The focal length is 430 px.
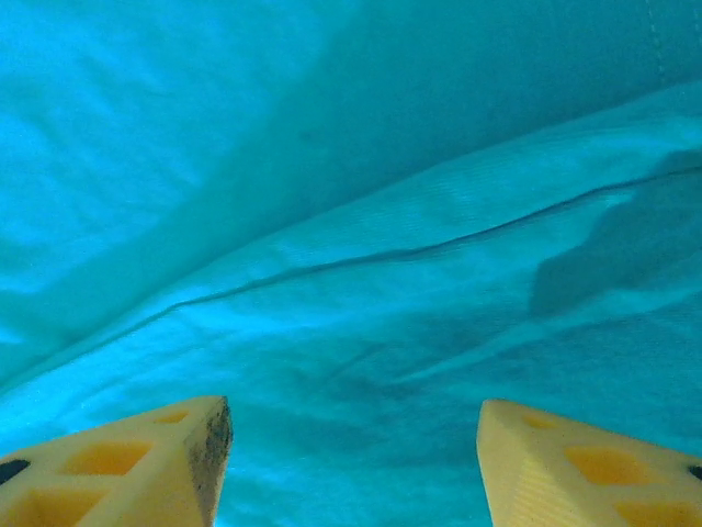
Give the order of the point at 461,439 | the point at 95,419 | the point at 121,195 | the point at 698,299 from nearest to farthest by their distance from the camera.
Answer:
the point at 698,299, the point at 461,439, the point at 121,195, the point at 95,419

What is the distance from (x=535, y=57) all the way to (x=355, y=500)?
0.12 m

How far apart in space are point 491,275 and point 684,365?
43 millimetres

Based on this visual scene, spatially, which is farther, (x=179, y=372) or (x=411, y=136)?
(x=179, y=372)

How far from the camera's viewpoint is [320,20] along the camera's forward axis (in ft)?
0.32

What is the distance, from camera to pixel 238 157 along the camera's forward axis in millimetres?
114

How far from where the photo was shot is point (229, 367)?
13.2cm

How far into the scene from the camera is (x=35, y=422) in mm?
174

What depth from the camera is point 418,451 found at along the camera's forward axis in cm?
11.5

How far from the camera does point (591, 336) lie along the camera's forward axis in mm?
95

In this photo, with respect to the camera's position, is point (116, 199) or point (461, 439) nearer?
point (461, 439)

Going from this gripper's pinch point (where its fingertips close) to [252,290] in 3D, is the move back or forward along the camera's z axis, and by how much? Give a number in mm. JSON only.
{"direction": "forward", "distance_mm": 28}

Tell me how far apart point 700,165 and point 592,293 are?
31mm

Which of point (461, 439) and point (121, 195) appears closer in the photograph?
point (461, 439)

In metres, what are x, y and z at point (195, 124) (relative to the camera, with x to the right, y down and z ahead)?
(-0.041, -0.038, 0.116)

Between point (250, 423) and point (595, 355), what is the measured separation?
99 millimetres

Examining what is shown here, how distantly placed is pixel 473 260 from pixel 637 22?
5.4cm

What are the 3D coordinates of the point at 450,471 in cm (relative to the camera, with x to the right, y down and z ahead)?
(2.7, 5.5, 11.3)

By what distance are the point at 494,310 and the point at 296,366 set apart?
0.06m

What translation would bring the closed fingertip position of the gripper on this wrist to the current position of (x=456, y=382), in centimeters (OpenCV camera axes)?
(2.6, -0.4, 1.4)

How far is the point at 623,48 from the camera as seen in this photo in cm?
8.1

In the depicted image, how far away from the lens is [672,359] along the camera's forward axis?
9.1 cm

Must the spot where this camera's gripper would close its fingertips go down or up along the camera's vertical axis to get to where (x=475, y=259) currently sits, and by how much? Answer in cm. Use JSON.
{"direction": "up", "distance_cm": 3.5}

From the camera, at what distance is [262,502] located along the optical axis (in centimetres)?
14.0

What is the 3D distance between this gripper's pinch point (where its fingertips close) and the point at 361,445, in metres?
0.03

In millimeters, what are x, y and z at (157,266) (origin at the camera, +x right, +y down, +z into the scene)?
(-59, 1, 133)

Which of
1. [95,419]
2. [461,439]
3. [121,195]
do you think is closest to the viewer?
[461,439]
